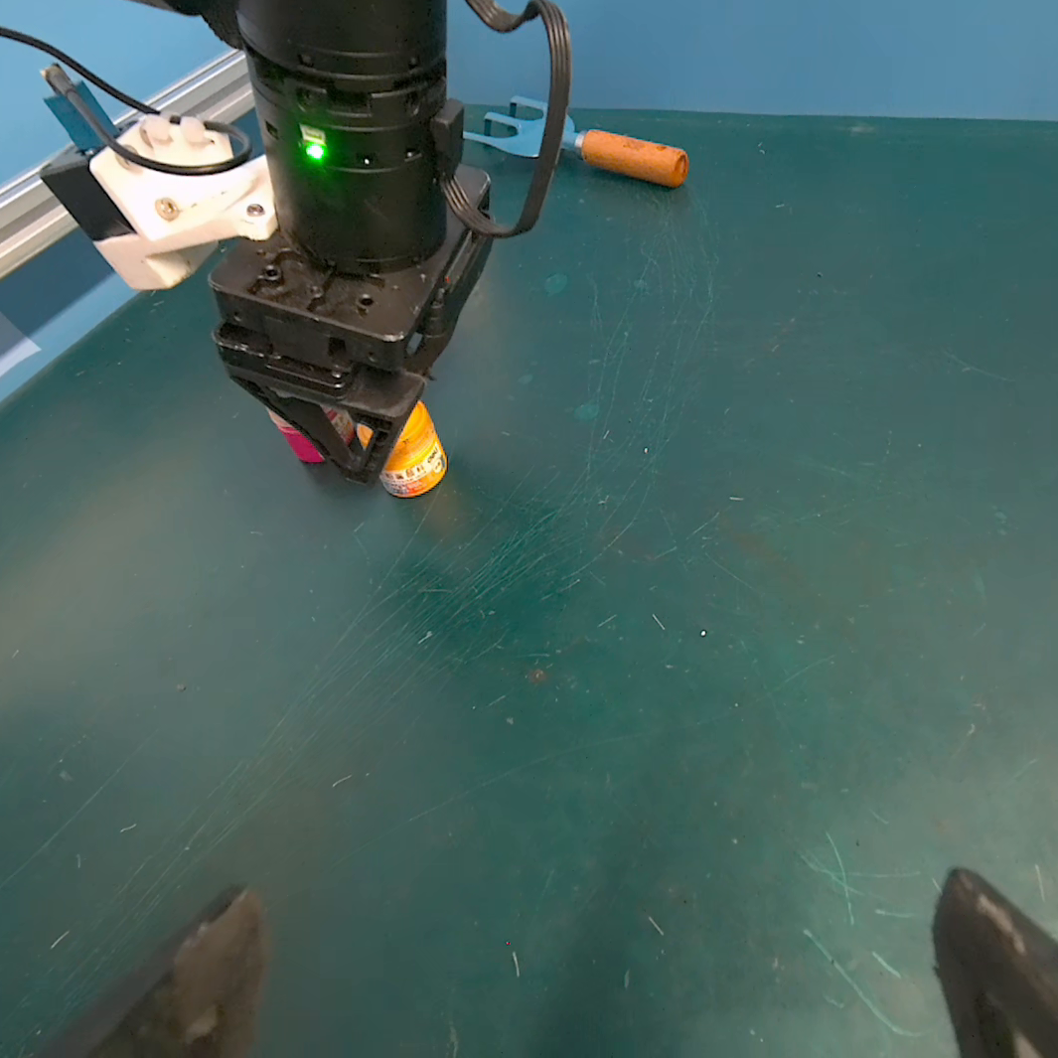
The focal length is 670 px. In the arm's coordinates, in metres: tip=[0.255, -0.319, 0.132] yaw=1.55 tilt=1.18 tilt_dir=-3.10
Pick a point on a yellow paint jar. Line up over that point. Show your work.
Yellow paint jar: pixel (417, 464)
Spot straight below the gripper: (656, 1009)
Gap right in the picture ≈ -0.095 m
Gap up in the picture ≈ 0.191 m
Picture right, in the arm's axes = (cos(yaw), sin(yaw)) = (cos(1.55), sin(1.55)) = (0.021, 1.000)
Picture up, in the arm's axes = (-sin(yaw), cos(yaw)) = (-1.000, 0.021)
Move = gap right × picture right + gap up × picture up = -0.095 × (0.021, 1.000) + 0.191 × (-1.000, 0.021) = (-0.193, -0.091) m
New position = tip + move = (0.255, -0.319) + (-0.193, -0.091) = (0.062, -0.410) m
Length of the move = √((-0.193)² + (-0.091)²) = 0.213 m
Lined up to begin with (within 0.02 m)? 0.213 ≥ 0.02, so no
